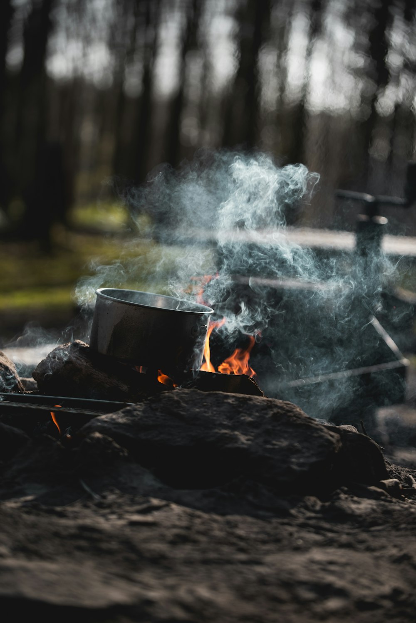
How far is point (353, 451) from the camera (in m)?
2.301
